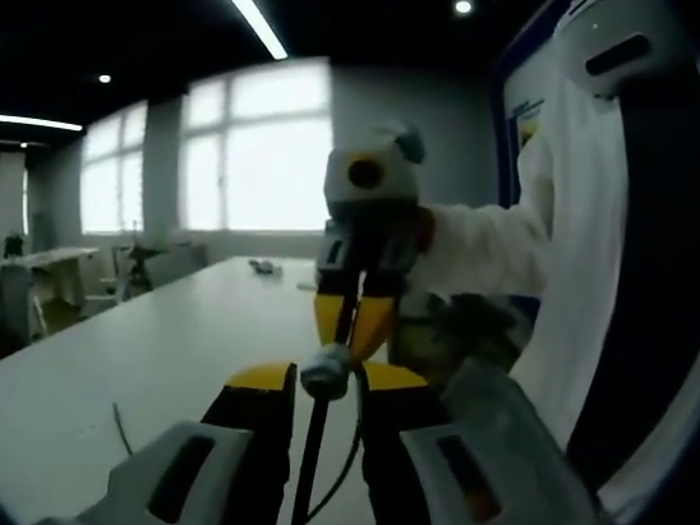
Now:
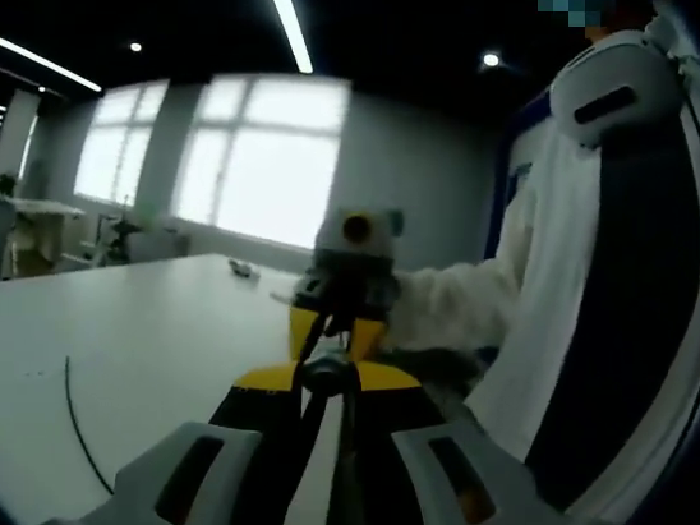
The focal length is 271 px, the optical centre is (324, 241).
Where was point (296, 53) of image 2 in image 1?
[266, 41]
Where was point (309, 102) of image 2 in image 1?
[292, 86]
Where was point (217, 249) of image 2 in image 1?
[235, 252]
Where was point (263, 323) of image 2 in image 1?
[296, 318]
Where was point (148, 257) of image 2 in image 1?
[170, 277]
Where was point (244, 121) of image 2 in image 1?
[232, 121]
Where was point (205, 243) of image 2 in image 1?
[221, 249]
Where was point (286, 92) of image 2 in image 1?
[267, 82]
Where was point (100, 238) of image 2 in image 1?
[118, 270]
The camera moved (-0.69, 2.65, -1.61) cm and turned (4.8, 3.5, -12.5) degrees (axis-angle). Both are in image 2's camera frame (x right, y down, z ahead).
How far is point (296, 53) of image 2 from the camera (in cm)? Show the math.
In image 1: (266, 41)
Lens distortion: too large to triangulate
Depth by eye ≈ 181.9 cm
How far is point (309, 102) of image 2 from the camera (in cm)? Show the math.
In image 1: (292, 86)
Lens distortion: too large to triangulate
Depth by eye ≈ 240.5 cm
